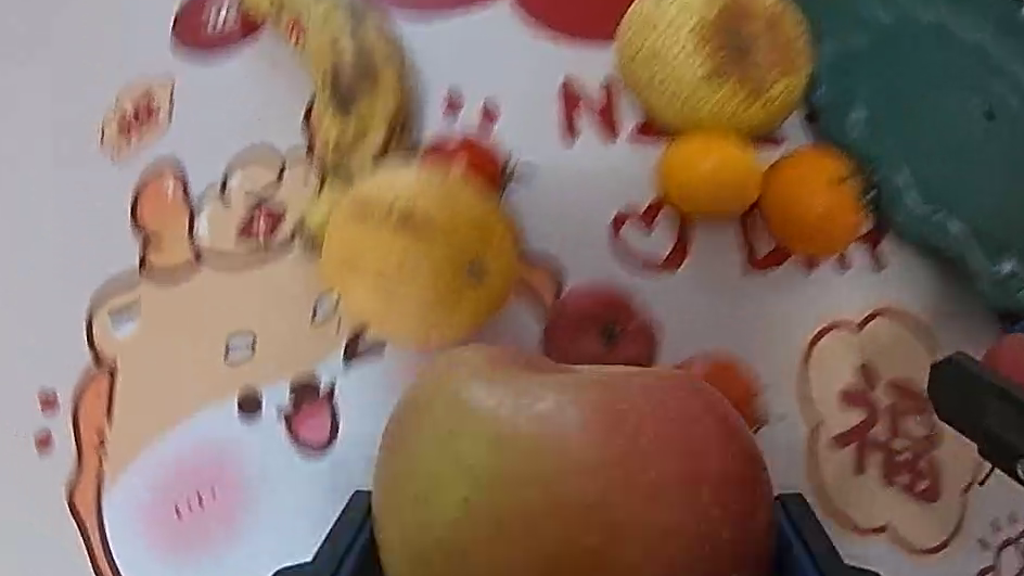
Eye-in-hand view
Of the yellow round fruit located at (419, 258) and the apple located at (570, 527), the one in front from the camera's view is the apple.
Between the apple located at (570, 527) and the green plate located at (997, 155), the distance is 29.7 centimetres.
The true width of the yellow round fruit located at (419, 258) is 5.5 centimetres.
